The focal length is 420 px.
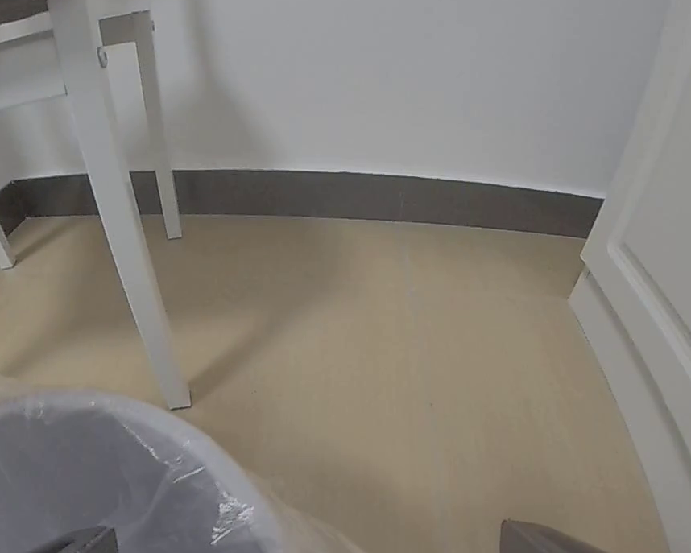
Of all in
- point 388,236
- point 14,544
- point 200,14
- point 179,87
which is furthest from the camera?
point 388,236

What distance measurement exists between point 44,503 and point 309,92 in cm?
66.1

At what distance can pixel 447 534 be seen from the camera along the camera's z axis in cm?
35.5

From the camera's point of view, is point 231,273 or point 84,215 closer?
point 231,273

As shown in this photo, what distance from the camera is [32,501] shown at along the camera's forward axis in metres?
0.178

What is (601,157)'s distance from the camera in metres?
0.724

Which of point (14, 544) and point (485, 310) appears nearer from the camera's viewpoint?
point (14, 544)

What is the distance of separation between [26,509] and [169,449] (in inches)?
4.57

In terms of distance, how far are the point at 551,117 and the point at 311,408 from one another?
62.9 cm

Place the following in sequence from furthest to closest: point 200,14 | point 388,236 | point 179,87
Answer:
point 388,236 > point 179,87 > point 200,14

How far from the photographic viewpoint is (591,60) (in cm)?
61.7

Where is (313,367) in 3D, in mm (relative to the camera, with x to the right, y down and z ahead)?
(-39, 113, 511)

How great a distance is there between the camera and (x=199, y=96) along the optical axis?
0.659 metres

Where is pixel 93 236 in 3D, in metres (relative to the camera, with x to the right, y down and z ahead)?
(-0.480, -0.087, 0.716)

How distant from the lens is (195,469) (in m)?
0.162

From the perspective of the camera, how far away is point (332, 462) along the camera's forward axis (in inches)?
16.11

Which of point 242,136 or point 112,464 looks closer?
point 112,464

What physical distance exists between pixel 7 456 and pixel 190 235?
595mm

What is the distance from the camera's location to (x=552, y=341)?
1.909 ft

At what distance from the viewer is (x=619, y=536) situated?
35.3 centimetres

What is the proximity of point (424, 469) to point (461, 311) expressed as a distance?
0.893ft

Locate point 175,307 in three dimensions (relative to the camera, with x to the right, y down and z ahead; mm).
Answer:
(-248, 42, 579)

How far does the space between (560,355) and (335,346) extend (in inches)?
12.73
